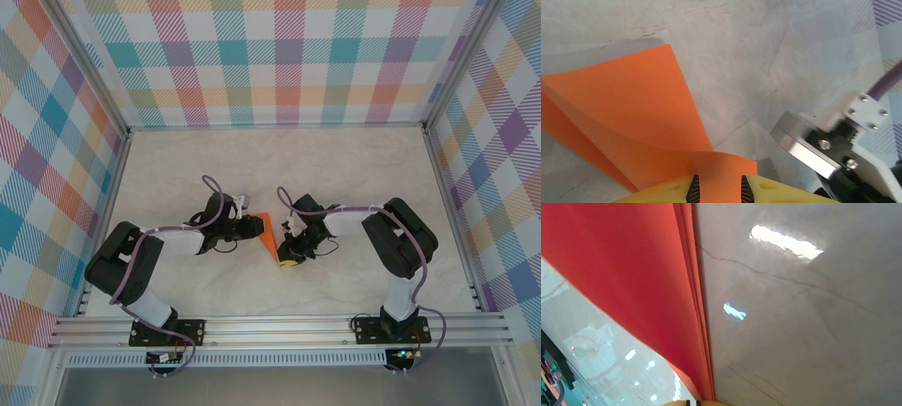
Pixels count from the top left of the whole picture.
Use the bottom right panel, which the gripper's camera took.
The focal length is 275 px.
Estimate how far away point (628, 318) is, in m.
0.084
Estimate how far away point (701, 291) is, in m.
0.065
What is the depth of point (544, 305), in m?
0.236
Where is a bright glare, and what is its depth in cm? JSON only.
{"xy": [786, 241], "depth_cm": 4.4}
